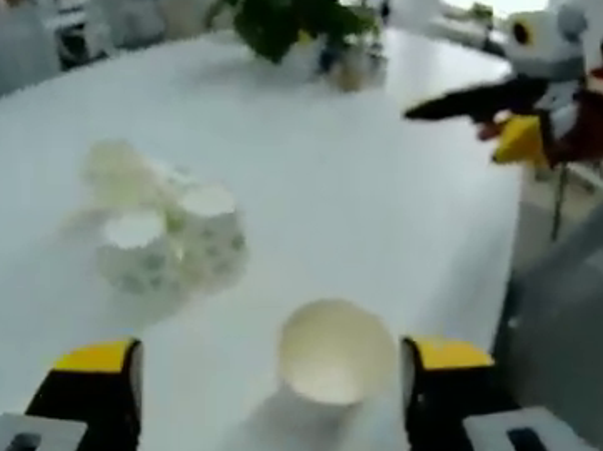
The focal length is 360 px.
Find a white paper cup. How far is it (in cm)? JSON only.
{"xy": [214, 238], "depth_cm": 29.9}
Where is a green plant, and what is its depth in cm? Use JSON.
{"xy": [277, 5], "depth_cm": 66.2}
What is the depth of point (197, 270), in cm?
31.4
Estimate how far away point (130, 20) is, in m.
2.386
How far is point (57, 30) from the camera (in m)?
2.237
